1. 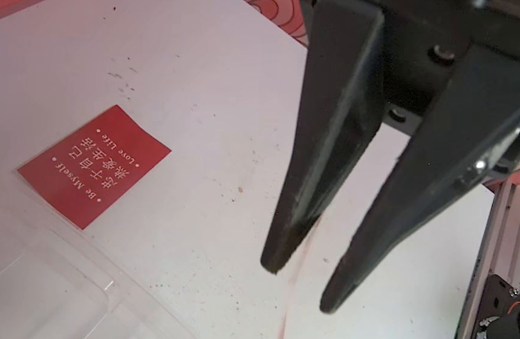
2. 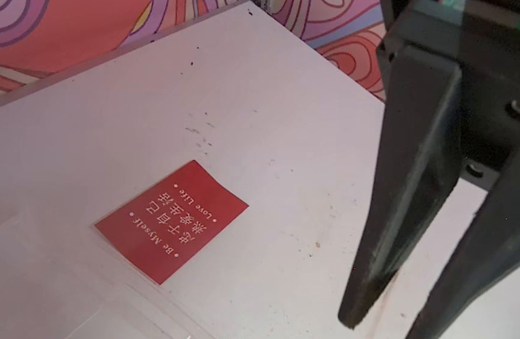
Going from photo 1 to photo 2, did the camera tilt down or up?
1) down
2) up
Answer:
2) up
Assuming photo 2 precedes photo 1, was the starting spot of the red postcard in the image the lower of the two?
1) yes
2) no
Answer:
1) yes
